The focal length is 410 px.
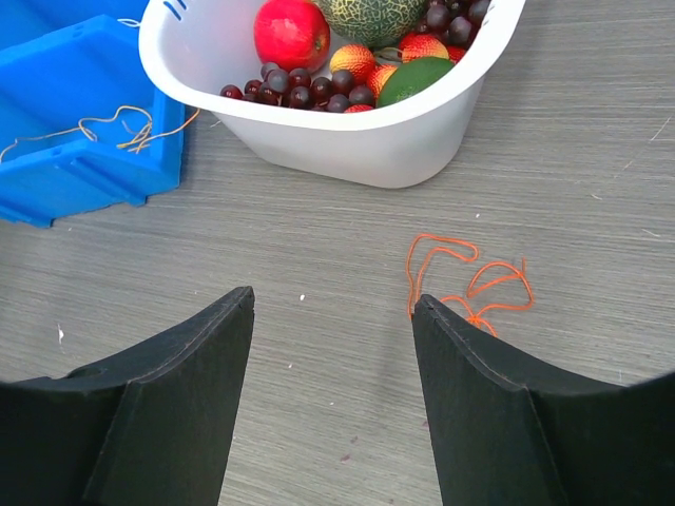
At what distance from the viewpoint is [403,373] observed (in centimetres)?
33.5

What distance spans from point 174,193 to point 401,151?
27.8cm

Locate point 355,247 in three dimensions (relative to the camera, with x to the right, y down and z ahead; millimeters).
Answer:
(15, -5, 381)

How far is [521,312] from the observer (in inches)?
12.84

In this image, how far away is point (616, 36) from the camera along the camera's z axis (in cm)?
37.9

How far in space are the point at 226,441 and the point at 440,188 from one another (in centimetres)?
30.9

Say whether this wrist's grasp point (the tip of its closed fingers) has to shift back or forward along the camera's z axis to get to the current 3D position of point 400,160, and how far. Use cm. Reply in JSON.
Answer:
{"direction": "forward", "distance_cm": 16.7}

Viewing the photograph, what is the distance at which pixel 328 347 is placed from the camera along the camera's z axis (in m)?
0.36

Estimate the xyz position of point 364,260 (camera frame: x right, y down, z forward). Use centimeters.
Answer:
(2.3, 0.7, 37.5)

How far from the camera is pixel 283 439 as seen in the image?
34.5 centimetres

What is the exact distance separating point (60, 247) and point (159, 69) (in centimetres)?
28.6

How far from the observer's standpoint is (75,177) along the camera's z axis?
0.39 m

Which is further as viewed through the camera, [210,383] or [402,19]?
[402,19]

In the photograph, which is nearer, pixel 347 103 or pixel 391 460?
pixel 391 460

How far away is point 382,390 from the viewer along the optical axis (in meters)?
0.34

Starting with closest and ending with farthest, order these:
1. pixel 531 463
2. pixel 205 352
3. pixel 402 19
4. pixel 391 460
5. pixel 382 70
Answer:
pixel 531 463
pixel 205 352
pixel 391 460
pixel 382 70
pixel 402 19

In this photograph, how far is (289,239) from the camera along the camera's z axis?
0.40 metres

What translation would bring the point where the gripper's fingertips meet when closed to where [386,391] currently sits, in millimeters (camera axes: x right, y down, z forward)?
(41, 95, 185)

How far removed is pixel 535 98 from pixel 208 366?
0.39m

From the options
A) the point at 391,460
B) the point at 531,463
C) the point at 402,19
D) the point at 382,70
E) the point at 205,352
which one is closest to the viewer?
the point at 531,463

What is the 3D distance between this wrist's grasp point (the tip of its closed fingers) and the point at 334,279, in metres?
0.23

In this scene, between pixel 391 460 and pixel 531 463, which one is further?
pixel 391 460

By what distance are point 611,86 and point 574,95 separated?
0.03 m

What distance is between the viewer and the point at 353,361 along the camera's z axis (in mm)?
349

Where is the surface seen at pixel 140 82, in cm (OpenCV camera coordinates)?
(-23.0, -19.7, 47.4)

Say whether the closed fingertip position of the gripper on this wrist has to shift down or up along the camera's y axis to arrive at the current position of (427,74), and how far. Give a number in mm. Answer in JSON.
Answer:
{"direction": "up", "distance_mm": 148}

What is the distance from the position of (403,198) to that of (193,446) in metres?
0.32
